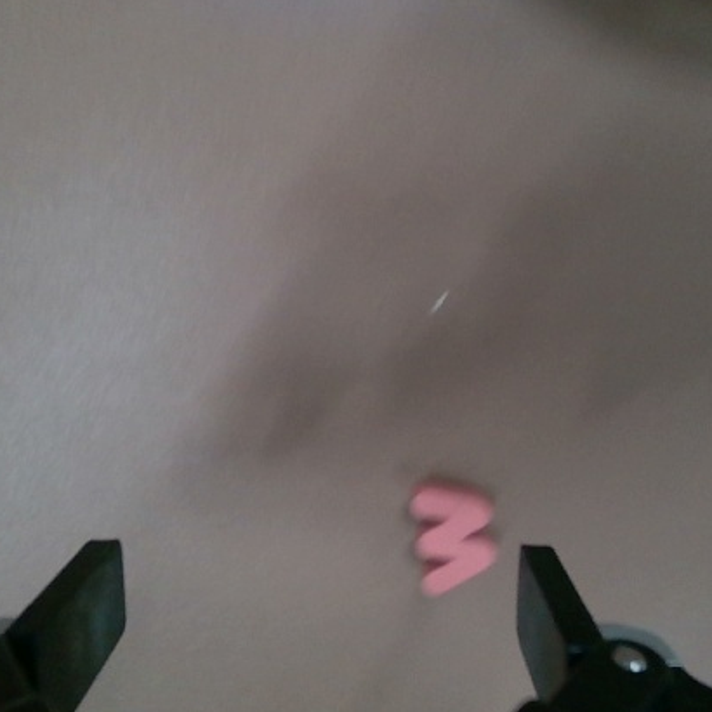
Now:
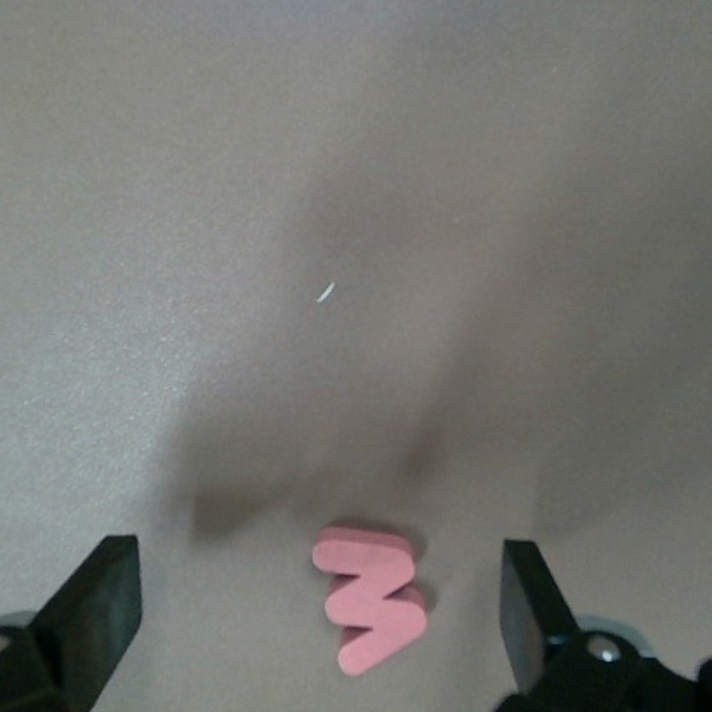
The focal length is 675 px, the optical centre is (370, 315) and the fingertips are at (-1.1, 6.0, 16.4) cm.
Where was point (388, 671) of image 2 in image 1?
[462, 595]
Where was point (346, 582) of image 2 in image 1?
[433, 527]
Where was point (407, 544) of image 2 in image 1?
[482, 498]
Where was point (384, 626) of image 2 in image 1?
[461, 560]
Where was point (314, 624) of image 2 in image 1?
[400, 558]
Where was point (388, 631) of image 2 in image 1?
[463, 564]
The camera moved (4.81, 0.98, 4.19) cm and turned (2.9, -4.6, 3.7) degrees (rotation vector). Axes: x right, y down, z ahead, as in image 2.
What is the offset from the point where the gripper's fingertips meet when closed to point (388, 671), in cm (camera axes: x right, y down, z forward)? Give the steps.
Match in image 1: (462, 595)
Lens distortion: small
Corrected for the turn = (462, 595) rotated by (-2.9, 4.6, -3.7) degrees = (541, 632)
Disparity in x = 541 - 388 = 153 px
Pixels from centre = 541 - 370 = 171 px
Depth = (focal length × move right - pixels from centre × move ahead) / disparity = (675 × 4.81 - 171 × 4.19) / 153 = (3246.75 - 716.49) / 153 = 2530.26 / 153 = 16.5 cm
Right of the camera = (x - centre x) × depth / focal length = (388 - 370) × 16.5 / 675 = 0.4 cm
Down from the camera = (y - centre y) × depth / focal length = (671 - 315) × 16.5 / 675 = 8.7 cm
From the fingertips = (right, down, depth) - fingertips = (0.4, 8.7, 16.5) - (-1.1, 6.0, 16.4) = (1.5, 2.7, 0.1) cm
Would the fingertips close on that exact spot? no
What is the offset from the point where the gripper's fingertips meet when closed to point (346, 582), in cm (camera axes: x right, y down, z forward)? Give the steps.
Match in image 1: (433, 527)
Lens distortion: small
Corrected for the turn = (433, 527) rotated by (-2.9, 4.6, -3.7) degrees = (505, 561)
Disparity in x = 505 - 346 = 159 px
Pixels from centre = 505 - 370 = 135 px
Depth = (focal length × move right - pixels from centre × move ahead) / disparity = (675 × 4.81 - 135 × 4.19) / 159 = (3246.75 - 565.65) / 159 = 2681.1 / 159 = 16.9 cm
Right of the camera = (x - centre x) × depth / focal length = (346 - 370) × 16.9 / 675 = -0.6 cm
Down from the camera = (y - centre y) × depth / focal length = (582 - 315) × 16.9 / 675 = 6.7 cm
From the fingertips = (right, down, depth) - fingertips = (-0.6, 6.7, 16.9) - (-1.1, 6.0, 16.4) = (0.5, 0.7, 0.5) cm
Would the fingertips close on that exact spot? yes
